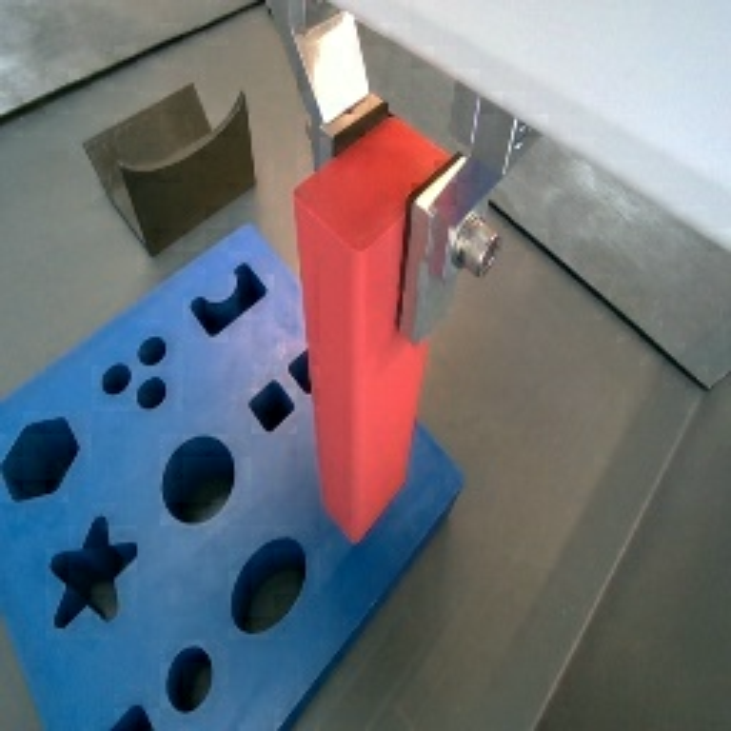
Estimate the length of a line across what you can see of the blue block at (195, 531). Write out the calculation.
Physical size ≈ 22.5 cm
Edges: (55, 366), (320, 677)
Size in pixels = √((320 - 55)² + (677 - 366)²) = 409 px
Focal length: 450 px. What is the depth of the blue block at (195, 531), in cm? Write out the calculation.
Depth = focal length · physical size / size in pixels = 450 · 22.5 / 409 = 24.8 cm
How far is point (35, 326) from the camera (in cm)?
36.5
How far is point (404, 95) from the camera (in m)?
0.501
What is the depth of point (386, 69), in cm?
51.3
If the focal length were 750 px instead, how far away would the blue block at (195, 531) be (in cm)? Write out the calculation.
Depth = focal length · physical size / size in pixels = 750 · 22.5 / 409 = 41.3 cm
